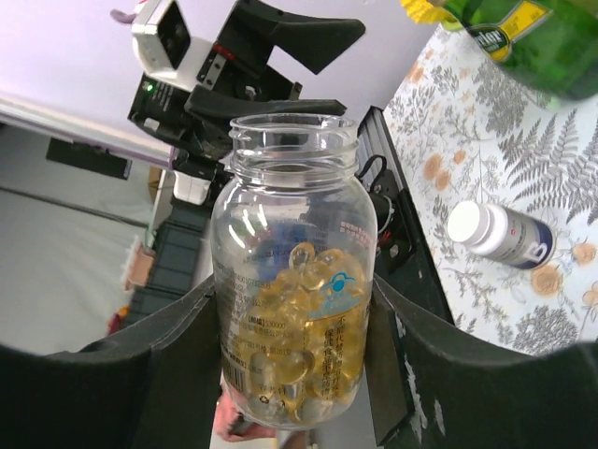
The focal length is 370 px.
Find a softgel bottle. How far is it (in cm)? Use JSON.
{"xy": [293, 219], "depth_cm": 9.6}
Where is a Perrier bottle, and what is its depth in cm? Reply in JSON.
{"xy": [543, 41], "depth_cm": 29.9}
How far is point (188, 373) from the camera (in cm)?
8.7
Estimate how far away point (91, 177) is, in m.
3.014
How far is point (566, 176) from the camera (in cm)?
33.9
